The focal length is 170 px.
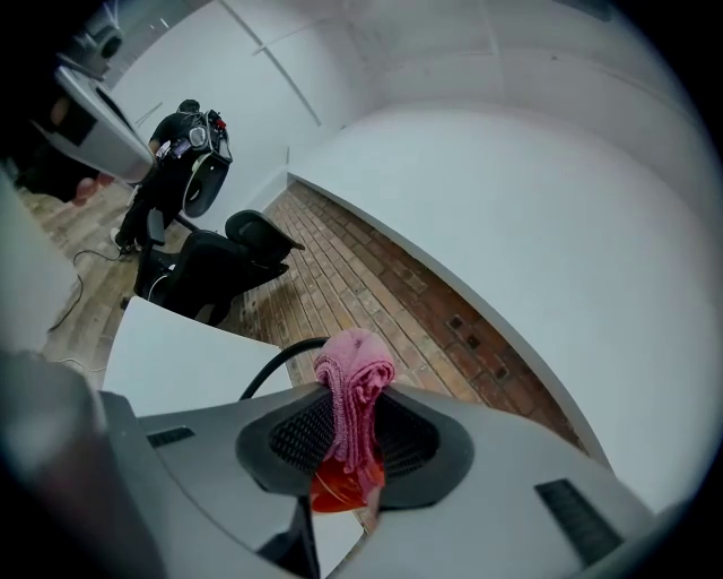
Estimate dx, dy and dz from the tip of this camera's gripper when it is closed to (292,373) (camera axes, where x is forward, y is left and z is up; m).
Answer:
(0.560, 0.266, -0.263)

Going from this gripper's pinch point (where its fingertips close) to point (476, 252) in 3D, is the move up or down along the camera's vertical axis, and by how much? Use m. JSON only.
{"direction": "up", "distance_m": 0.175}

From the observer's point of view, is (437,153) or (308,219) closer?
(437,153)

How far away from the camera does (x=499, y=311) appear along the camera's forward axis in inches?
12.45

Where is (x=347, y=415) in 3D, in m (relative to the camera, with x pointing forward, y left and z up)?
(0.089, 0.005, -0.068)

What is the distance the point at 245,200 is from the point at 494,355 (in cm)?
262.6

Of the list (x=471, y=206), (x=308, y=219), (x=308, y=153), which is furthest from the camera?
(x=308, y=153)

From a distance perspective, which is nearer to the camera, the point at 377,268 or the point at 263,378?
the point at 263,378

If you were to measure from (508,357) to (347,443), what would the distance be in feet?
1.718

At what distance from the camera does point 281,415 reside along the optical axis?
0.199ft

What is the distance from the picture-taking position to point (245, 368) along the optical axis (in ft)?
1.660

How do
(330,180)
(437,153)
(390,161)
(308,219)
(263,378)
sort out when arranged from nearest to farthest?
(263,378), (437,153), (390,161), (330,180), (308,219)

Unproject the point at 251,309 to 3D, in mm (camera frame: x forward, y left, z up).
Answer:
(1013, 684, -67)

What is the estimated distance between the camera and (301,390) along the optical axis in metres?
0.088

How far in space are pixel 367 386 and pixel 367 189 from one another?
0.863 meters

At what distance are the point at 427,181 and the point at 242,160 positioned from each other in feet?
7.183

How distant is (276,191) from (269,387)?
224.7 centimetres

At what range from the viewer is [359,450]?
0.281 ft

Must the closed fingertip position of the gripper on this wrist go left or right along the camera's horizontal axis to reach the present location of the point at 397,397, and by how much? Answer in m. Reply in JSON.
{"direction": "right", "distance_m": 0.028}

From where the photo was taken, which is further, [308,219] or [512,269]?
[308,219]

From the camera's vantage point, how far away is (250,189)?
5.590ft

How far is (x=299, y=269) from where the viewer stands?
93.8cm

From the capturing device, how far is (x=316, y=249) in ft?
3.118

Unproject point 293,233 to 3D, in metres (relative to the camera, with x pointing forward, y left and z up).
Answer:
(1.178, 0.469, 0.484)

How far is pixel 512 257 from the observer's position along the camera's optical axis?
33.8 centimetres

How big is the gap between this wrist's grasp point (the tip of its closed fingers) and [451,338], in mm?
473

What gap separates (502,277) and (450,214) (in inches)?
10.30
